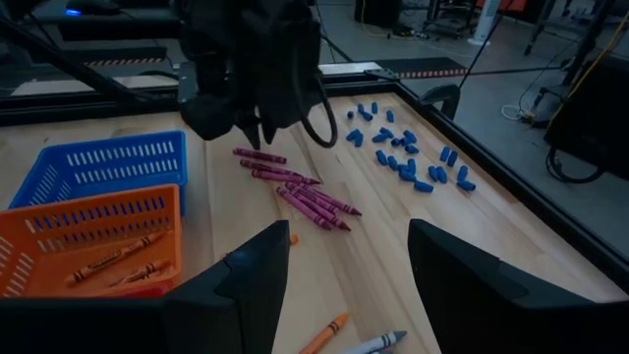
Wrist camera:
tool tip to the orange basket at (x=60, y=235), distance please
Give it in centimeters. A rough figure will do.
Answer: About 33 centimeters
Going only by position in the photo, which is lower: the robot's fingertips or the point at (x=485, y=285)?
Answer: The point at (x=485, y=285)
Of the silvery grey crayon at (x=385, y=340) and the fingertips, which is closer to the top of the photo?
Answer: The fingertips
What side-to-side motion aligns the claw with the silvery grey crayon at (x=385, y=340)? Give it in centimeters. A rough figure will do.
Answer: 5 centimeters right
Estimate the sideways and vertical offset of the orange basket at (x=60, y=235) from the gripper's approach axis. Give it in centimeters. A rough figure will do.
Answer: 26 centimeters left / 10 centimeters down
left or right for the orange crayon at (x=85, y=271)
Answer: Left
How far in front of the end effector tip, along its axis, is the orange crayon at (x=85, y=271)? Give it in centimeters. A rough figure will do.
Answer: About 15 centimeters
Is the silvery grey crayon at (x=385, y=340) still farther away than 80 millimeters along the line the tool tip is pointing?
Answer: Yes
